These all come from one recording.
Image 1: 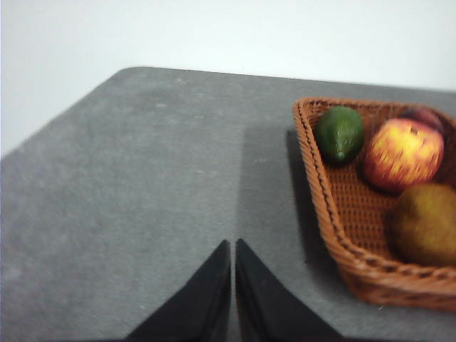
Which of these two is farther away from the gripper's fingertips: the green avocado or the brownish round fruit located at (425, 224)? the green avocado
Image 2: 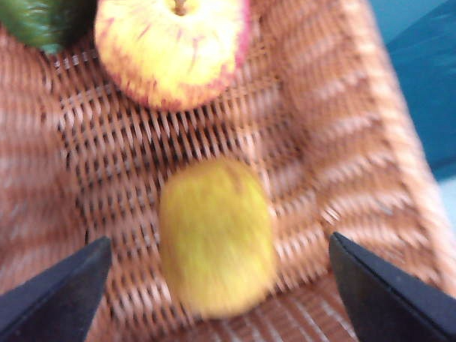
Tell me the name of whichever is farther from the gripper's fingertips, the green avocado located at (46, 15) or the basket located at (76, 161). the green avocado
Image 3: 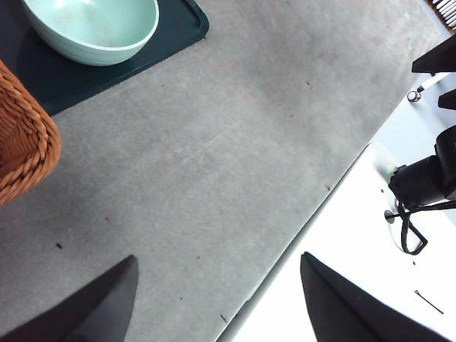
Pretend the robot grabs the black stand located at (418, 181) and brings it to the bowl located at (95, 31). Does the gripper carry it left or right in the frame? left
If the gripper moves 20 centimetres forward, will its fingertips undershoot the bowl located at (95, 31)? yep
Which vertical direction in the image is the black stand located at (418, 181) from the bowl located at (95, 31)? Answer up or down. down
